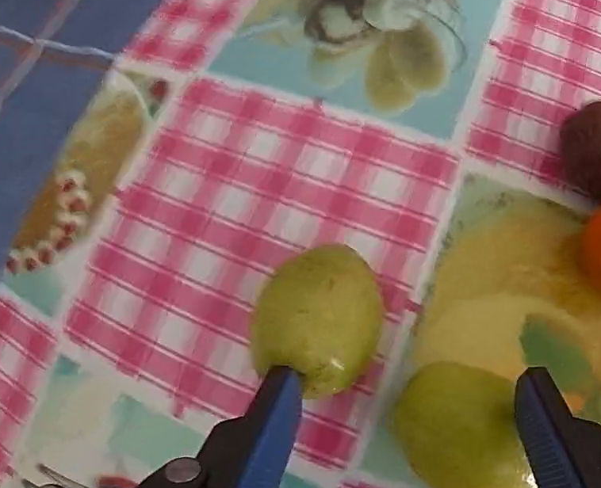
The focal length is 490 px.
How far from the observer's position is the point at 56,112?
22.0cm

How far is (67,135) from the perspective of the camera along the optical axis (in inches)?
8.38

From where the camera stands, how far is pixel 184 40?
220 mm

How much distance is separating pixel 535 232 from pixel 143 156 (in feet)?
0.53

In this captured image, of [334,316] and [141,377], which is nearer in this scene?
[334,316]

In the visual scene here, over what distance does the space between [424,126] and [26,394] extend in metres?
0.20

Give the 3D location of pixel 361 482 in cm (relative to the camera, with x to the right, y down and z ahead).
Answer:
(1.7, 7.9, 14.6)

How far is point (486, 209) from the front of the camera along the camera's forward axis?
0.556ft

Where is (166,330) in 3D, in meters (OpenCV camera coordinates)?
(-0.051, 0.031, 0.174)

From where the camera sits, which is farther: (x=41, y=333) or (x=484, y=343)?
(x=41, y=333)

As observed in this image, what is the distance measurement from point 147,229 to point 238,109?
2.43 inches

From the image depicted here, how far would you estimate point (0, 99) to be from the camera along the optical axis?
0.23 m

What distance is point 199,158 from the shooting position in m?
0.20

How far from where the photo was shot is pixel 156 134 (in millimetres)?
203

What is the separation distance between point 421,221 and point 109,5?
213 mm

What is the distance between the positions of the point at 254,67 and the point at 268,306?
0.12 m

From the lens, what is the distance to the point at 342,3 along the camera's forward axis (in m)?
0.21

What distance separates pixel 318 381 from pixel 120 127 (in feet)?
0.50

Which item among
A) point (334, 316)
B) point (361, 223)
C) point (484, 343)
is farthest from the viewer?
point (361, 223)

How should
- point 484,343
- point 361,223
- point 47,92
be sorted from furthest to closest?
point 47,92
point 361,223
point 484,343

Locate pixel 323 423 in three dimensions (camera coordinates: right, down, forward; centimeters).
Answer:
(0.6, 6.0, 15.5)

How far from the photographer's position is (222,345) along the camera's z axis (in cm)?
16.9
